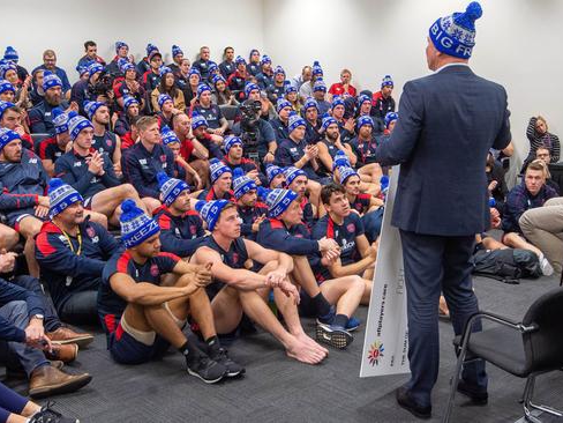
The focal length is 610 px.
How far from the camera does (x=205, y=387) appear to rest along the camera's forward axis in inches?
142

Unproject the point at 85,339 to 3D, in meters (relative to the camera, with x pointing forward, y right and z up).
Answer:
(4.25, -1.34, -0.87)

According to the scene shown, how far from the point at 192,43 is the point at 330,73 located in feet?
10.6

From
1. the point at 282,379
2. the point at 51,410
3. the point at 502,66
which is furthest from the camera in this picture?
the point at 502,66

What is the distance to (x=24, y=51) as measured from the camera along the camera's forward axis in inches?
449

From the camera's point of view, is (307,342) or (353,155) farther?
(353,155)

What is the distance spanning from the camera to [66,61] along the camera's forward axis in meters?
11.9

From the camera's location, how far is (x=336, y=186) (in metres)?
4.93

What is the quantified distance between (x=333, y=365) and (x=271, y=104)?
299 inches

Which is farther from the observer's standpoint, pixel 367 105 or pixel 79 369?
pixel 367 105

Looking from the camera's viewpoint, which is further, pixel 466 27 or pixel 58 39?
pixel 58 39

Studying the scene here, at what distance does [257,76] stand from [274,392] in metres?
10.6

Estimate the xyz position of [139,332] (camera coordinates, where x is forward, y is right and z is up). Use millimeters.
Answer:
(3852, -886, -751)

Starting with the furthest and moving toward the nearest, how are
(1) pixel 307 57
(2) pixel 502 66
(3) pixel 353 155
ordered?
1. (1) pixel 307 57
2. (2) pixel 502 66
3. (3) pixel 353 155

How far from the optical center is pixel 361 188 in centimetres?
712

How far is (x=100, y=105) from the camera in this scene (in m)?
6.99

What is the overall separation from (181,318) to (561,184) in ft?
23.4

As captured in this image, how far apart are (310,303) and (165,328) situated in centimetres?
124

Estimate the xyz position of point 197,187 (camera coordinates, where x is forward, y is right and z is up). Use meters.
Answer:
(7.24, -0.98, 0.28)

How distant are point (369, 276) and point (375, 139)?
196 inches

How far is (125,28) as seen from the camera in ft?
41.8

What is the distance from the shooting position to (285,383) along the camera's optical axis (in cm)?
364

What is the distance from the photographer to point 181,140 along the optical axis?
7894 mm
